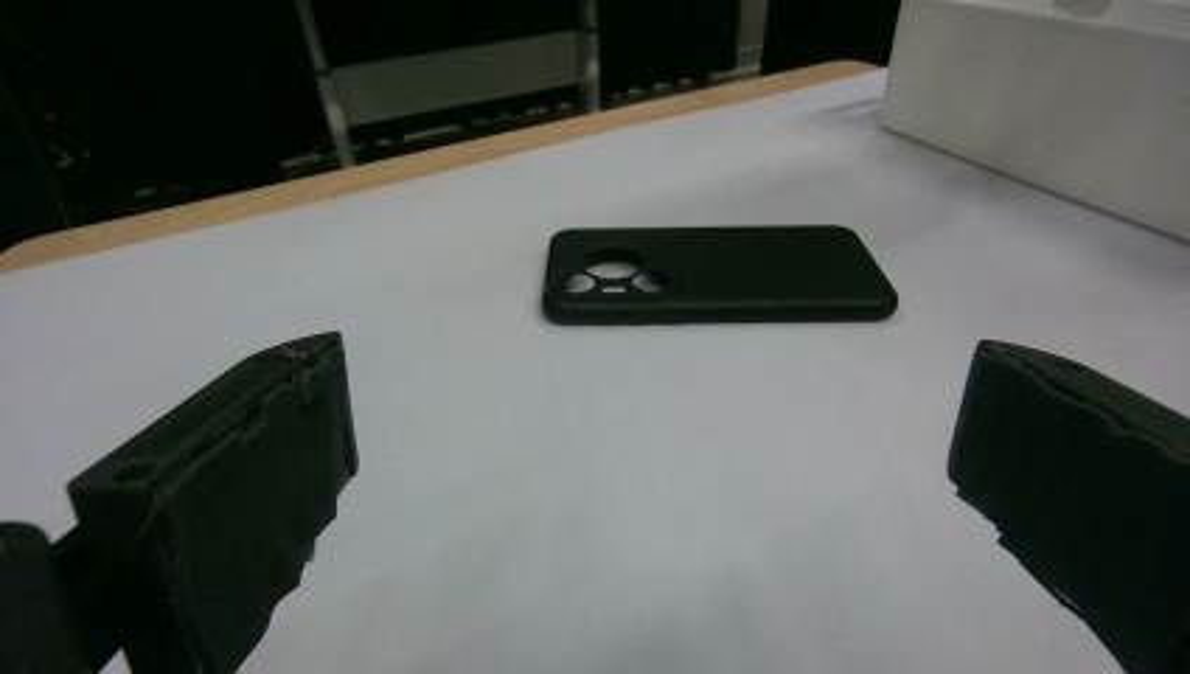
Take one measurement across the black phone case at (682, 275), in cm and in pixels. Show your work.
Physical size ≈ 16.1 cm
Endpoints: (545, 278), (879, 272)
Size in pixels = √((879 − 545)² + (278 − 272)²) = 334 px
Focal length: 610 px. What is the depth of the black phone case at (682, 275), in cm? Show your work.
Depth = focal length × physical size ÷ size in pixels = 610 × 16.1 ÷ 334 = 29.4 cm
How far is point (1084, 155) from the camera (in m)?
0.35
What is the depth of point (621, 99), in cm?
251.3
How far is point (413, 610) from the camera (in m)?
0.18
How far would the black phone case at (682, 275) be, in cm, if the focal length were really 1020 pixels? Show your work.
Depth = focal length × physical size ÷ size in pixels = 1020 × 16.1 ÷ 334 = 49.2 cm
